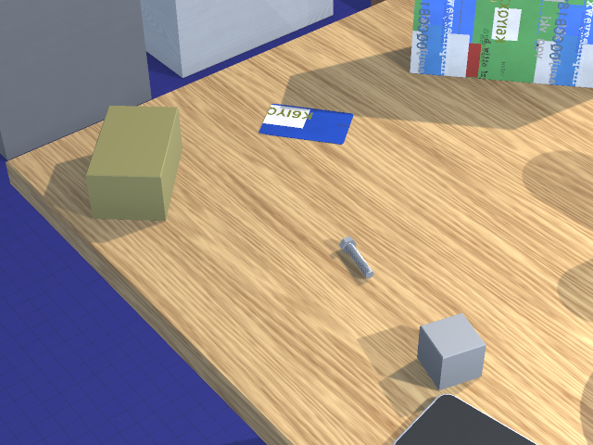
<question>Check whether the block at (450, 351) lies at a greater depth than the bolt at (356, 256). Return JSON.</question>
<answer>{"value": false}</answer>
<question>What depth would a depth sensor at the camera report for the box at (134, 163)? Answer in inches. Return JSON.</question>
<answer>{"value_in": 37.3}</answer>
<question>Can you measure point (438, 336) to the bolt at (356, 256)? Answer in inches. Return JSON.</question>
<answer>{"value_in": 5.3}</answer>
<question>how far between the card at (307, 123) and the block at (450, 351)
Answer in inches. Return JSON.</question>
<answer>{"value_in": 14.2}</answer>
